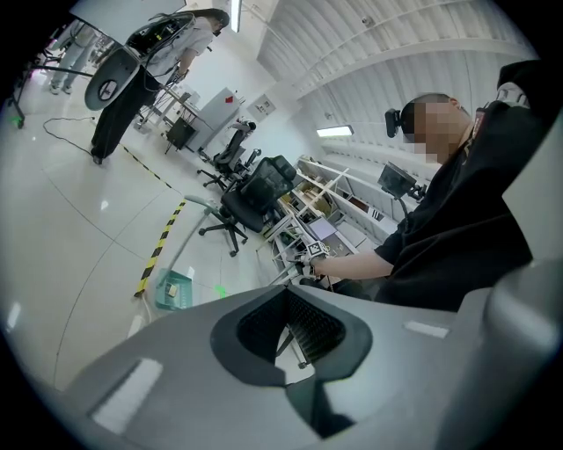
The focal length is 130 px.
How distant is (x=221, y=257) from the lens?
1208 mm

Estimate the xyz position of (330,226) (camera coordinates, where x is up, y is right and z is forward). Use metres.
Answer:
(-0.048, 0.558, 1.562)

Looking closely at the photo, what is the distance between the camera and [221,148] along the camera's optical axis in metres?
3.06

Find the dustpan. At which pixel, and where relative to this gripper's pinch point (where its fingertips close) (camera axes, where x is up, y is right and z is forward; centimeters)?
[173, 289], offset (-36.2, -69.0, 51.2)

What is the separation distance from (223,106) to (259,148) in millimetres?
1323

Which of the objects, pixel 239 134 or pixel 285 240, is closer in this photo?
pixel 239 134

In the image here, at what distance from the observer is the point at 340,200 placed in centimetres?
206.8

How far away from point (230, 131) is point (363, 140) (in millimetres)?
3289

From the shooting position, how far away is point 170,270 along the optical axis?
0.49 metres

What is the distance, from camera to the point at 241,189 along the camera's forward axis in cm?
157.6

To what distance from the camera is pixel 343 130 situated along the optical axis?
2.17 metres

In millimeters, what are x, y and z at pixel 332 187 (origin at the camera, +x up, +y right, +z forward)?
(689, 941, 2489)

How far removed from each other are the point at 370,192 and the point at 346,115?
6.193ft

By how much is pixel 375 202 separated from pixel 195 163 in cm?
351.1

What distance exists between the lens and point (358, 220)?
2.08 meters

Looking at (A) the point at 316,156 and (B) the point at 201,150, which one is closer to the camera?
(B) the point at 201,150

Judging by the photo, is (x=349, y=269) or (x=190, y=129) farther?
(x=190, y=129)

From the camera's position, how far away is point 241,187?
1.56 metres
